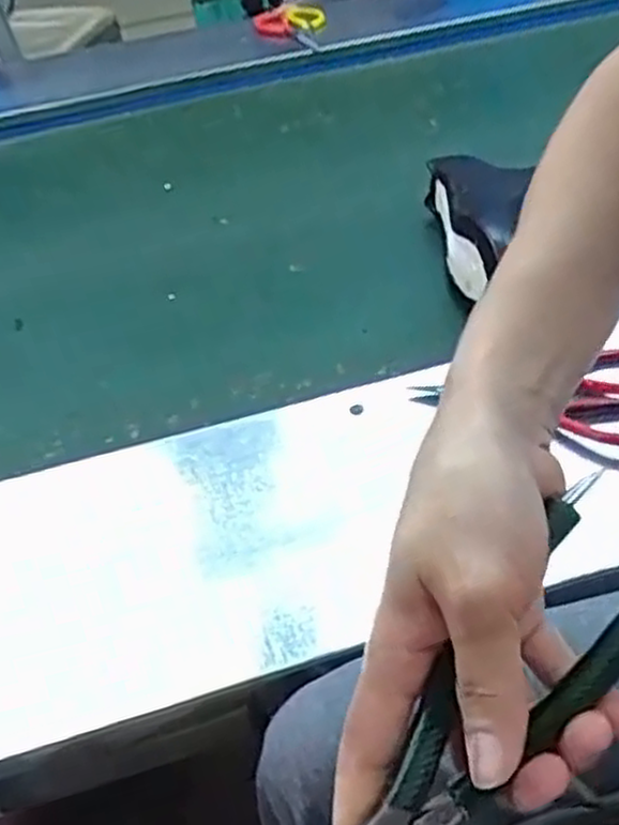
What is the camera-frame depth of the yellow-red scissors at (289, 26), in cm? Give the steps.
Opposite edges: (252, 17), (323, 29)
Real size across the line of sight: about 11.4 cm
Size in the image = sqrt((323 - 252)^2 + (29 - 17)^2) = 72 px
Focal length: about 810 px
Distance = focal length * real size / size in the image = 810 * 11.4 / 72 = 128.2 cm
